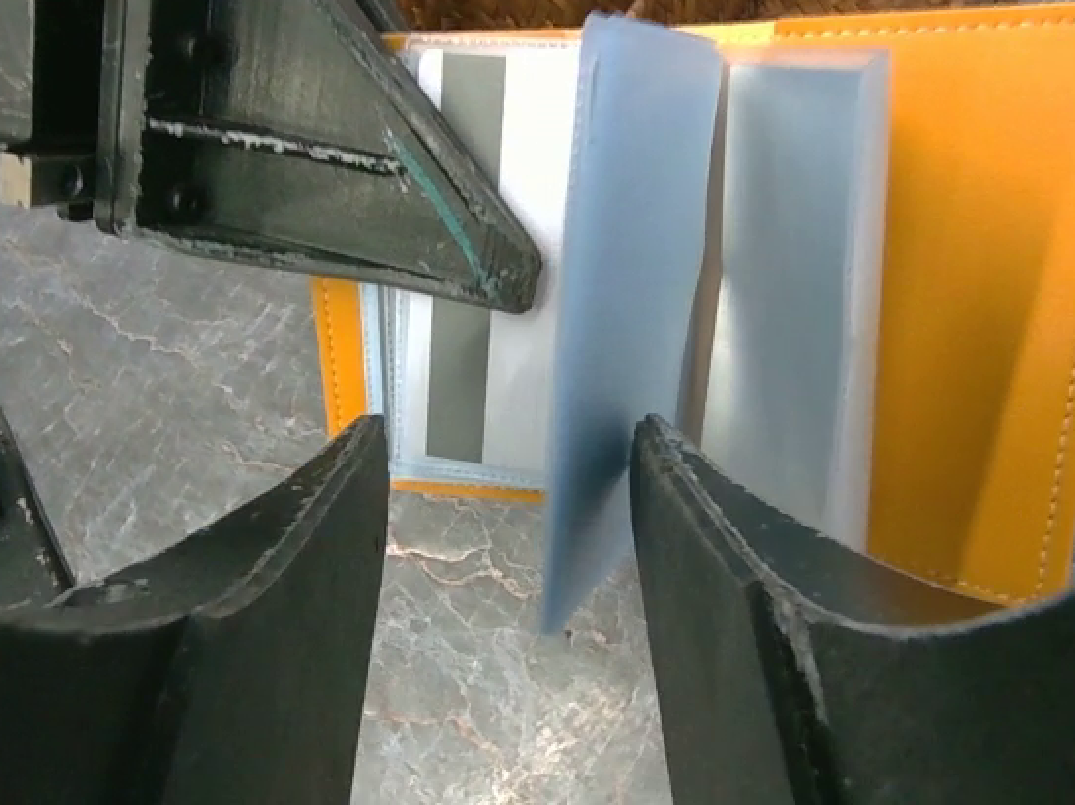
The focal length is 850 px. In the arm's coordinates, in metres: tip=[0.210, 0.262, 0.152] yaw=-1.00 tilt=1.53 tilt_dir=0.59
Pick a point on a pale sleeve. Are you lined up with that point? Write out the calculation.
Pale sleeve: pixel (627, 292)
Where the gripper would land if it went straight down: (662, 657)
Offset right in the picture ≈ 0.026 m (as if seen from straight overhead; perspective puts the point's pixel left of the landing spot)
Offset up in the picture ≈ 0.012 m
Picture right, in the arm's axes = (cos(yaw), sin(yaw)) = (cos(-1.00), sin(-1.00)) = (0.540, -0.841)
Picture up, in the arm's axes = (-sin(yaw), cos(yaw)) = (0.841, 0.540)
Move = offset right * picture right + offset up * picture up = 0.026 * (0.540, -0.841) + 0.012 * (0.841, 0.540) = (0.024, -0.015) m
Target = tip + move = (0.210, 0.262) + (0.024, -0.015) = (0.234, 0.247) m
Length of the move = sqrt(0.024^2 + (-0.015)^2) = 0.028 m
Lined up (within 0.02 m)? 0.028 >= 0.02, so no
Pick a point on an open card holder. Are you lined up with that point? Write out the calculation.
Open card holder: pixel (1007, 254)
Where the gripper would land if it went straight down: (662, 657)
Offset right in the picture ≈ 0.086 m
Offset up in the picture ≈ 0.020 m
Picture right, in the arm's axes = (cos(yaw), sin(yaw)) = (cos(-1.00), sin(-1.00)) = (0.540, -0.841)
Picture up, in the arm's axes = (-sin(yaw), cos(yaw)) = (0.841, 0.540)
Move = offset right * picture right + offset up * picture up = 0.086 * (0.540, -0.841) + 0.020 * (0.841, 0.540) = (0.063, -0.062) m
Target = tip + move = (0.210, 0.262) + (0.063, -0.062) = (0.273, 0.200) m
Length of the move = sqrt(0.063^2 + (-0.062)^2) = 0.088 m
Lined up (within 0.02 m)? 0.088 >= 0.02, so no
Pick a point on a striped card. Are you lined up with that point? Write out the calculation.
Striped card: pixel (473, 372)
Where the gripper would land if it went straight down: (662, 657)
Offset right in the picture ≈ -0.014 m
Offset up in the picture ≈ 0.026 m
Picture right, in the arm's axes = (cos(yaw), sin(yaw)) = (cos(-1.00), sin(-1.00)) = (0.540, -0.841)
Picture up, in the arm's axes = (-sin(yaw), cos(yaw)) = (0.841, 0.540)
Move = offset right * picture right + offset up * picture up = -0.014 * (0.540, -0.841) + 0.026 * (0.841, 0.540) = (0.014, 0.026) m
Target = tip + move = (0.210, 0.262) + (0.014, 0.026) = (0.224, 0.288) m
Length of the move = sqrt(0.014^2 + 0.026^2) = 0.030 m
Lined up (within 0.02 m)? 0.030 >= 0.02, so no
